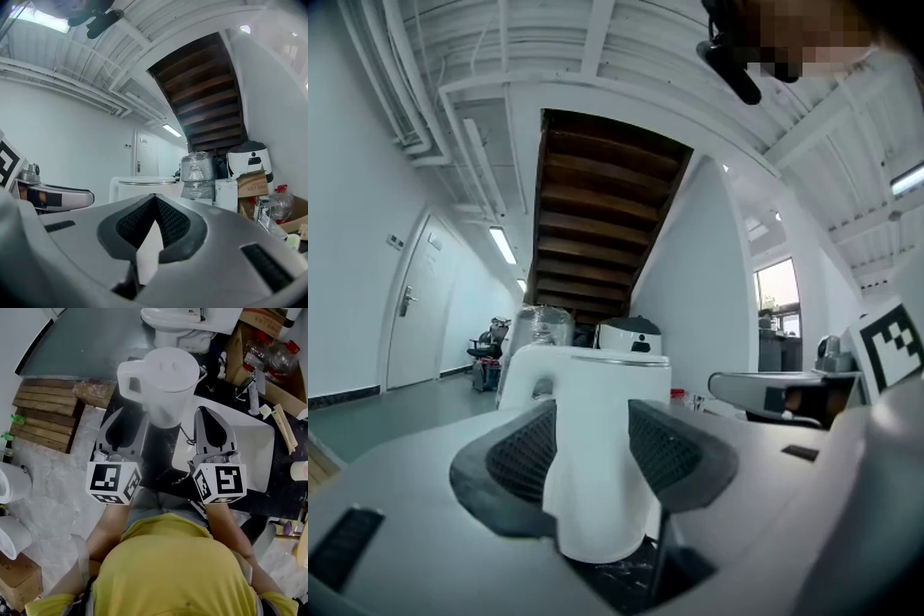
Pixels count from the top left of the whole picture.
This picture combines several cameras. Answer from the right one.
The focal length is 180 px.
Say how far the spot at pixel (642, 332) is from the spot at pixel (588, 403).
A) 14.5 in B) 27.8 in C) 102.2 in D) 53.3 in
D)
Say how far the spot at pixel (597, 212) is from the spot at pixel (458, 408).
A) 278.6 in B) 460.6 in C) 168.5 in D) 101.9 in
D)
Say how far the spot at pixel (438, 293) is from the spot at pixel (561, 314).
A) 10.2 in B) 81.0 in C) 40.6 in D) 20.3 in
B)
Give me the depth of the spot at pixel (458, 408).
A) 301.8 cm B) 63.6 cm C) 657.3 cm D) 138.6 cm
D)
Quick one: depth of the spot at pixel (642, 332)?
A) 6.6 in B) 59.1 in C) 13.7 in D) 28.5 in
B)
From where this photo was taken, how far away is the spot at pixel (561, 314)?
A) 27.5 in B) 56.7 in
B)
